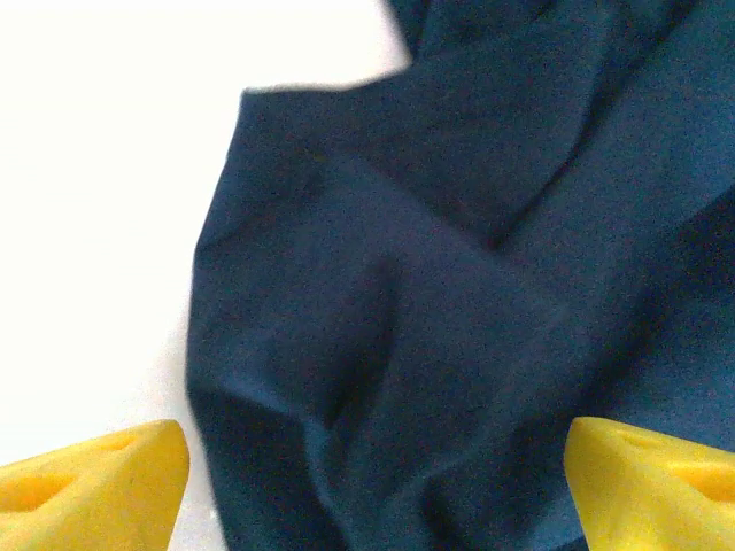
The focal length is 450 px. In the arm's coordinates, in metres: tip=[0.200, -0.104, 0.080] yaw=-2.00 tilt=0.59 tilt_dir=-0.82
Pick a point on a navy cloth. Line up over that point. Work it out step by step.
Navy cloth: pixel (465, 189)
Where the gripper would land: (328, 391)
Error right in the picture ≈ 0.052 m
Error up in the picture ≈ 0.073 m
Picture right, in the arm's axes = (cos(yaw), sin(yaw)) = (cos(-2.00), sin(-2.00)) = (-0.416, -0.909)
Picture up, in the arm's axes = (-sin(yaw), cos(yaw)) = (0.909, -0.416)
Move = error right · picture right + error up · picture up = 0.052 · (-0.416, -0.909) + 0.073 · (0.909, -0.416) = (0.045, -0.078) m
Goal = tip + move = (0.200, -0.104) + (0.045, -0.078) = (0.245, -0.182) m
Length of the move = √(0.045² + (-0.078)²) = 0.090 m
Lined up before moving (within 0.02 m)? 0.090 ≥ 0.02, so no
